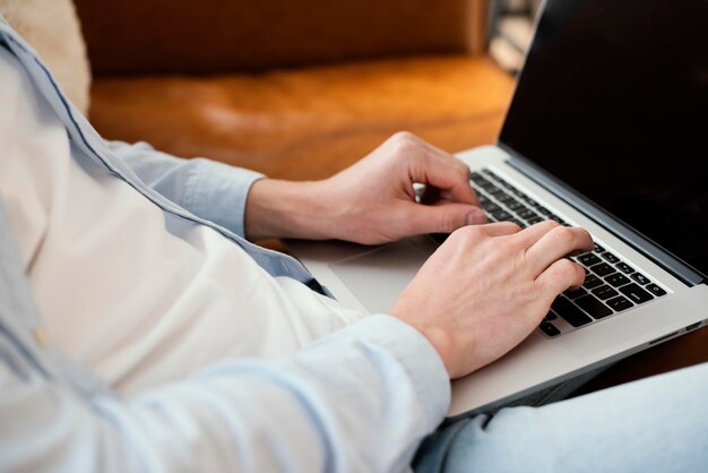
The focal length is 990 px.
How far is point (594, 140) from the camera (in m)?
1.033
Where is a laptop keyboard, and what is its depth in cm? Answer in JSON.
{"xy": [597, 264], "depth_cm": 96.7}
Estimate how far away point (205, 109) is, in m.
1.410
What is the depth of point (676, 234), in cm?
95.4
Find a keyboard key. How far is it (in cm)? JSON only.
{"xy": [570, 312], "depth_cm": 90.2}
